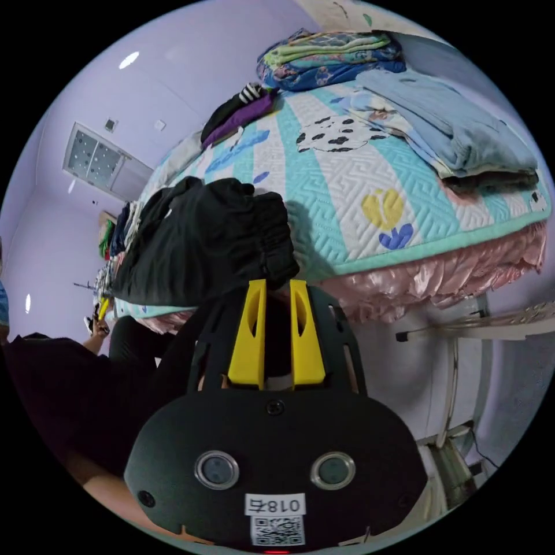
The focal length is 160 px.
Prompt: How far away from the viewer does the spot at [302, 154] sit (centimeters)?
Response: Somewhere near 27.4 centimeters.

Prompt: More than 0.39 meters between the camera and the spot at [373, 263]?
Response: No.

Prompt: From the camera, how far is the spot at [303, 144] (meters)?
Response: 0.288 meters or so.

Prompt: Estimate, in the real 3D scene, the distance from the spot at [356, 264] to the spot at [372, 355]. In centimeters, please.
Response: They're about 62.5 centimeters apart.

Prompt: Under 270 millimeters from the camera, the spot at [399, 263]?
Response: Yes.

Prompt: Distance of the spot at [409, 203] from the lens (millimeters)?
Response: About 157 millimeters from the camera.

